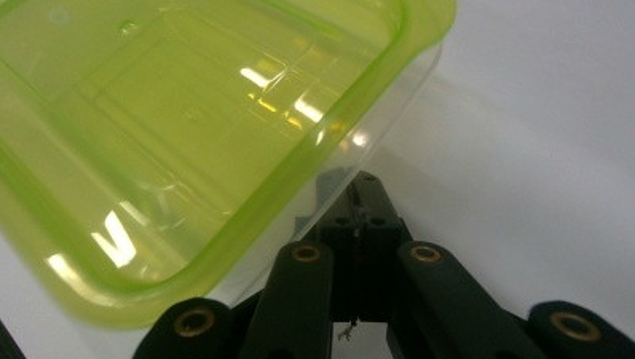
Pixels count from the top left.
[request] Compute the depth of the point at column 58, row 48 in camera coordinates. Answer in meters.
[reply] ~0.177 m
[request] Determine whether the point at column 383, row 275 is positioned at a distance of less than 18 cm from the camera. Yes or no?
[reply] Yes
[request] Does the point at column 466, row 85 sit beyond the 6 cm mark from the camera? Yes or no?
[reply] Yes
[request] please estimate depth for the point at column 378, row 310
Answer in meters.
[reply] ~0.078 m
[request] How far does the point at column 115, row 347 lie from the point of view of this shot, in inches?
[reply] ~3.8 in
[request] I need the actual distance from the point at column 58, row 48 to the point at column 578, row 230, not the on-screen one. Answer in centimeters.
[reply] ~24.5 cm
